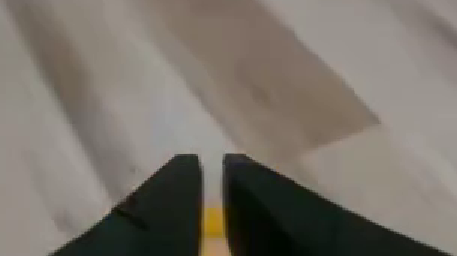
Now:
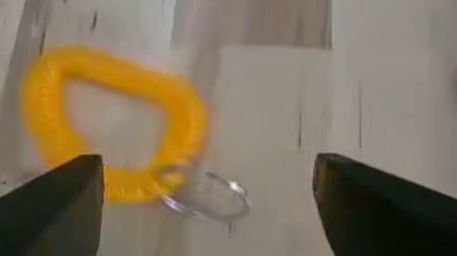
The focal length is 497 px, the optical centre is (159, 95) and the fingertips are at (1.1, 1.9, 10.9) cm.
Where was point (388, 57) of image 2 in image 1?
[430, 106]
